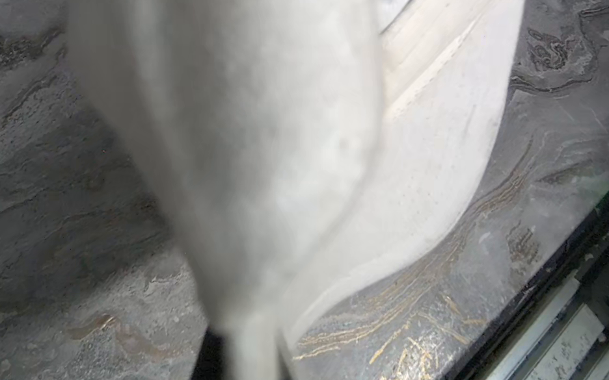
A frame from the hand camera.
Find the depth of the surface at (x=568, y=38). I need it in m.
The surface at (x=568, y=38) appears at a camera distance of 0.489 meters.

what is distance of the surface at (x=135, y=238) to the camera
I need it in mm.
The surface at (x=135, y=238) lies at roughly 314 millimeters from the camera.

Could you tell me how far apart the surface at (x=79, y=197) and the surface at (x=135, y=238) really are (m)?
Taking depth into account, the surface at (x=79, y=197) and the surface at (x=135, y=238) are 0.050 meters apart.

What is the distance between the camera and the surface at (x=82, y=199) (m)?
The camera sees the surface at (x=82, y=199) at a depth of 0.308 meters.

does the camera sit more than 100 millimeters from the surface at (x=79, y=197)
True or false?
true

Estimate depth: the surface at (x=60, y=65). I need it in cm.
The camera is separated from the surface at (x=60, y=65) by 32.4 centimeters.

